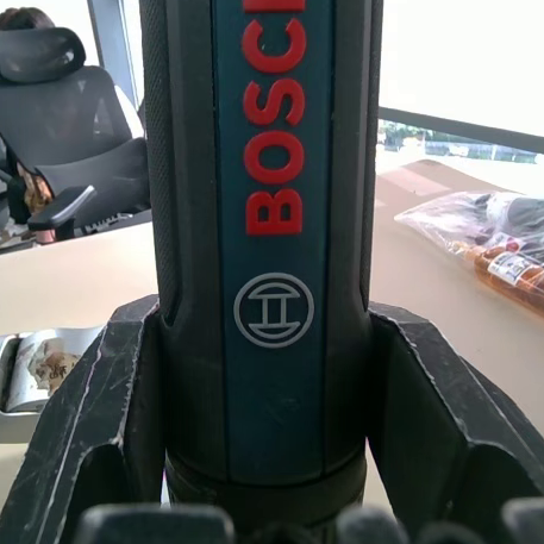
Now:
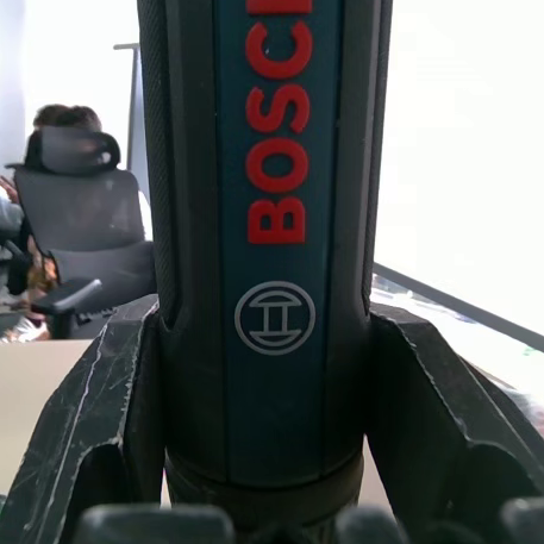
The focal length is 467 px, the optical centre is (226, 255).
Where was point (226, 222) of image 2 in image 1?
moved
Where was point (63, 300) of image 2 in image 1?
[60, 213]
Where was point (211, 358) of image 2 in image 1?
on the gripper
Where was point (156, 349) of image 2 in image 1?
on the gripper
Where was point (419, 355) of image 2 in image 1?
on the gripper
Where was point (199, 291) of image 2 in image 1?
on the gripper
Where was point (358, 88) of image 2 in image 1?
on the gripper
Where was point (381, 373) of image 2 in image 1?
on the gripper
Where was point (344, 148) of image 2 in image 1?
on the gripper
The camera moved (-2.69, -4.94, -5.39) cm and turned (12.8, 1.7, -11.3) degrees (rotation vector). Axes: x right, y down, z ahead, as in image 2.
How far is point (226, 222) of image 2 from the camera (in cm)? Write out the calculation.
Same point in image 1: it moved, so can't triangulate
Depth by eye ~ 6.4 cm
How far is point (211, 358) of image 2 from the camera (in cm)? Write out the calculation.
Same point in image 1: it moves with the camera, so can't triangulate
Depth by eye ~ 7.1 cm
